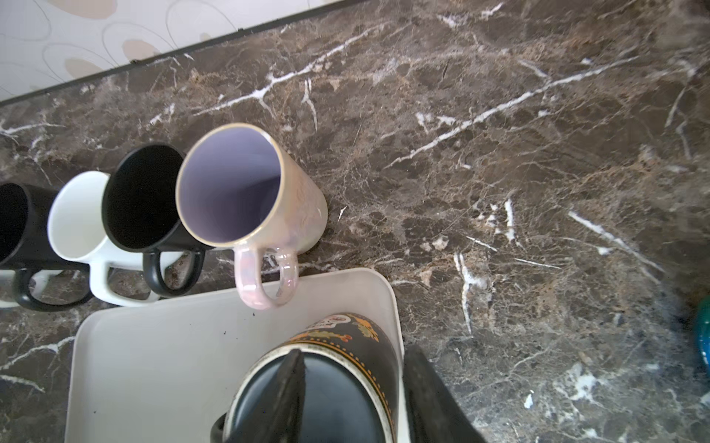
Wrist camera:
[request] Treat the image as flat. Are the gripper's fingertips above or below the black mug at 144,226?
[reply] The gripper's fingertips appear below the black mug at 144,226 in the image.
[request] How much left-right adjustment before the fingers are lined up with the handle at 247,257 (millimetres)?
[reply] 76 millimetres to the left or so.
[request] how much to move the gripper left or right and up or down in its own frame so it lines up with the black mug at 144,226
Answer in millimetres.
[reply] The gripper should go 196 millimetres to the left and 24 millimetres down.
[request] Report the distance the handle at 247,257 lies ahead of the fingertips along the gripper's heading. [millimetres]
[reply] 89 millimetres.
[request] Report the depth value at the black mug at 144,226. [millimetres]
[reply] Roughly 234 millimetres.
